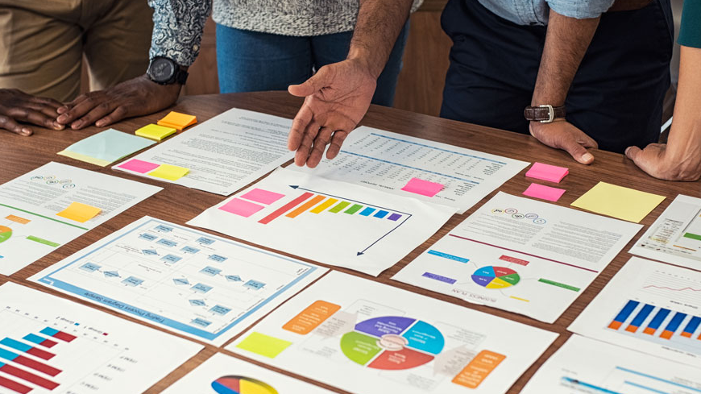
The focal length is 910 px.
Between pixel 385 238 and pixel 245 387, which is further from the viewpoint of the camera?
pixel 385 238

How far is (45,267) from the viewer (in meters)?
1.13

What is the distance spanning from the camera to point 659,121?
171 cm

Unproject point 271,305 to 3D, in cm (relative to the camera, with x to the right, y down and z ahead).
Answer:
(-9, 12, 102)

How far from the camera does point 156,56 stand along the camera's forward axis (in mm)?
1670

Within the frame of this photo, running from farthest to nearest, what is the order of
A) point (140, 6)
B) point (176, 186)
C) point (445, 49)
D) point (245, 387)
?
point (445, 49), point (140, 6), point (176, 186), point (245, 387)

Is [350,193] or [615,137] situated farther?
[615,137]

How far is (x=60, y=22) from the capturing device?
195 centimetres

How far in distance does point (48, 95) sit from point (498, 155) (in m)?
1.04

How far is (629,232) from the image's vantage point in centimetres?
117

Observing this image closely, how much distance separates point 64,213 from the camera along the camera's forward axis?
1.26m

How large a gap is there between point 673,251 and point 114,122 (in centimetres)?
94

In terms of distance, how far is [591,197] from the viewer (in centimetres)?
126

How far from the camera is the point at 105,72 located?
2034 millimetres

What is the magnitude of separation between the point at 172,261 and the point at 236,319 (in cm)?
17

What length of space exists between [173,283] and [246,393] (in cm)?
24

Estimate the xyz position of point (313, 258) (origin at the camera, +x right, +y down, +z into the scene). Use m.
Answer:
(-0.04, 0.07, 1.12)

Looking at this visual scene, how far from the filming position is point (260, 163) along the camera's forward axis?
141 centimetres

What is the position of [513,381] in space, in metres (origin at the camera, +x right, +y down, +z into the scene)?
(0.16, 0.18, 0.88)

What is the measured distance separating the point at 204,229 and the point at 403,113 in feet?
1.72

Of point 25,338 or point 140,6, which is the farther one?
point 140,6

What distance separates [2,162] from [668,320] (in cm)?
101

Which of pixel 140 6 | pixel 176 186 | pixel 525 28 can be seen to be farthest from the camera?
pixel 140 6
